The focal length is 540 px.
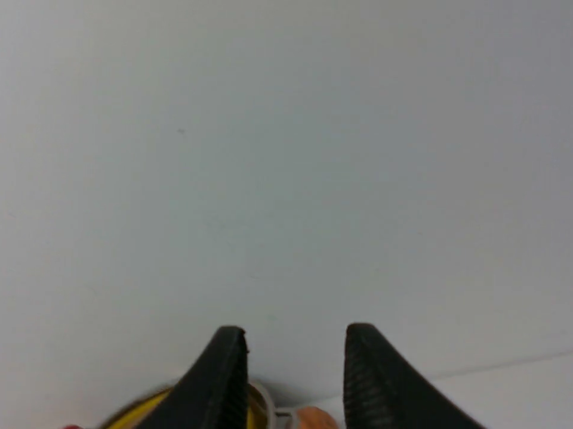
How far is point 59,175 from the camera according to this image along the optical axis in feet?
2.154

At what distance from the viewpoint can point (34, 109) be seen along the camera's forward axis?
0.622 m

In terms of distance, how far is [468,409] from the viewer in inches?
25.04

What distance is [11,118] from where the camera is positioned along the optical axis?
63.0 centimetres

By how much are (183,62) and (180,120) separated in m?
0.065

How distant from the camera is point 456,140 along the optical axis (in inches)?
22.90

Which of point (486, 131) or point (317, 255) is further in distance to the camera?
point (317, 255)

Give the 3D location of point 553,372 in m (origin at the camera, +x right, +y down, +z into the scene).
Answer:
(0.311, 0.185, 0.646)

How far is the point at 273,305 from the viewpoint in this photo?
2.291ft

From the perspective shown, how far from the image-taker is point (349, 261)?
25.90 inches

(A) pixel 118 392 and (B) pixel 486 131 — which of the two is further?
(A) pixel 118 392

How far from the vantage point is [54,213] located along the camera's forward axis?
0.679m

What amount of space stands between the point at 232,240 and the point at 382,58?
27.5 cm

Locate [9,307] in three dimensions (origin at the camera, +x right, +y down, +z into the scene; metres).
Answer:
(-0.391, 0.132, 0.750)

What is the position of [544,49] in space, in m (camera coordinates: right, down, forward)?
(0.248, -0.159, 0.535)

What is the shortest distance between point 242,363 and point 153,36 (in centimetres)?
52.0

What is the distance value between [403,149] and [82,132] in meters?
0.369

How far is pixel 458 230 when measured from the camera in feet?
2.047

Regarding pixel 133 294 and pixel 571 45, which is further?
pixel 133 294

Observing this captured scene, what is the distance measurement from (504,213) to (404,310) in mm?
165

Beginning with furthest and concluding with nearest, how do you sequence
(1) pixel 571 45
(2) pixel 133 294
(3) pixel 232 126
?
(2) pixel 133 294, (3) pixel 232 126, (1) pixel 571 45

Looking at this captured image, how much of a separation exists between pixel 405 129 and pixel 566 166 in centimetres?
16.9

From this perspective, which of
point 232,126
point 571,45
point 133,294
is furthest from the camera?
point 133,294
